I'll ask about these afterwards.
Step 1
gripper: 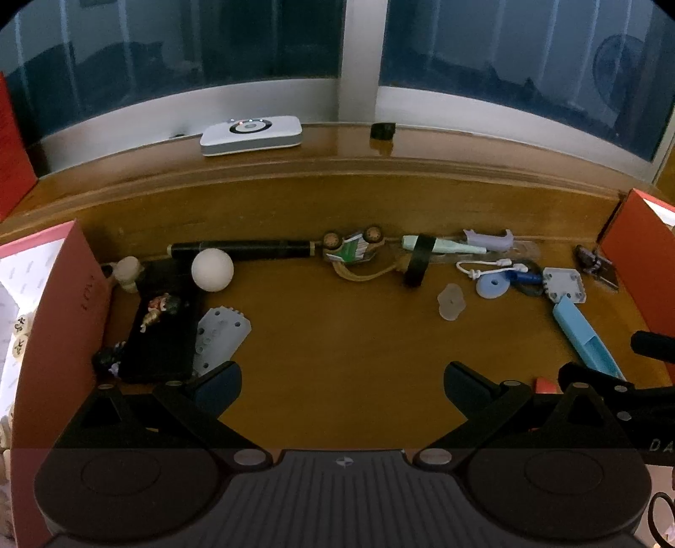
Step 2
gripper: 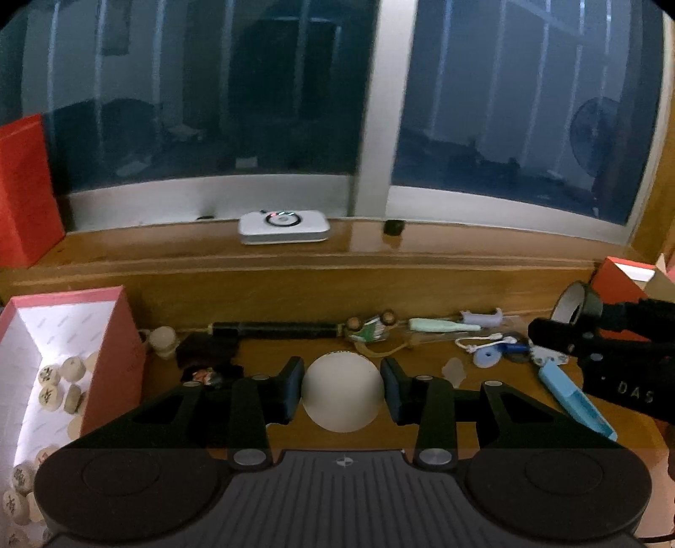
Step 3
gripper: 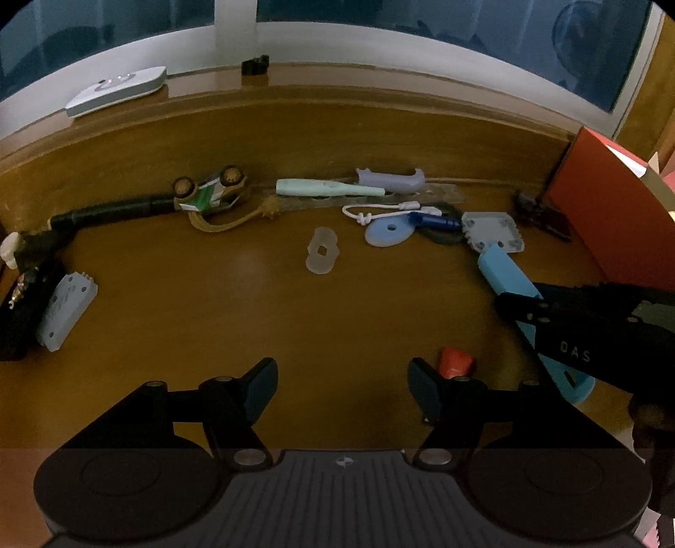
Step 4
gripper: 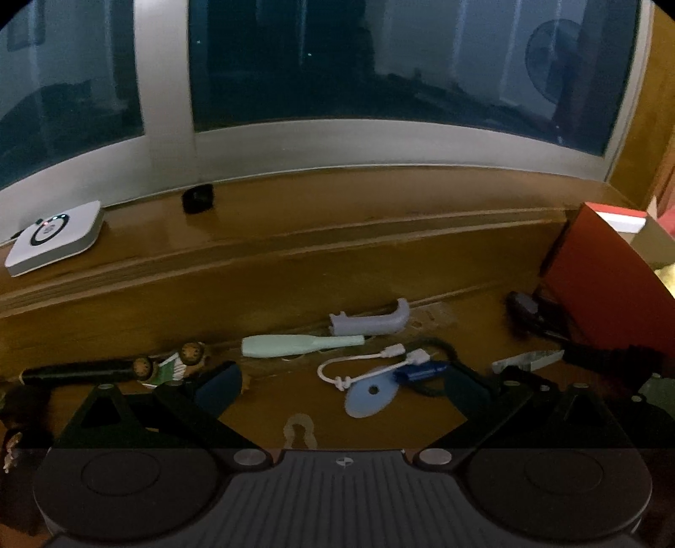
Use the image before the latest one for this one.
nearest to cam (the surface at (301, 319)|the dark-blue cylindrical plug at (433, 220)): the surface at (301, 319)
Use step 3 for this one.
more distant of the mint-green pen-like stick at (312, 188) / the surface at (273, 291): the mint-green pen-like stick at (312, 188)
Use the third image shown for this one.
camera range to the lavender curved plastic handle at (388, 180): 27cm
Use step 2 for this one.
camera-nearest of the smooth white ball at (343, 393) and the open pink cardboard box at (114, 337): the smooth white ball
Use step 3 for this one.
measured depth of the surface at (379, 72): 27cm
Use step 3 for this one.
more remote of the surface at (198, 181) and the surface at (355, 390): the surface at (198, 181)
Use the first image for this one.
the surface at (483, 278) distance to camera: 31cm
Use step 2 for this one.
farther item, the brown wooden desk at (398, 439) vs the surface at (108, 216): the surface at (108, 216)
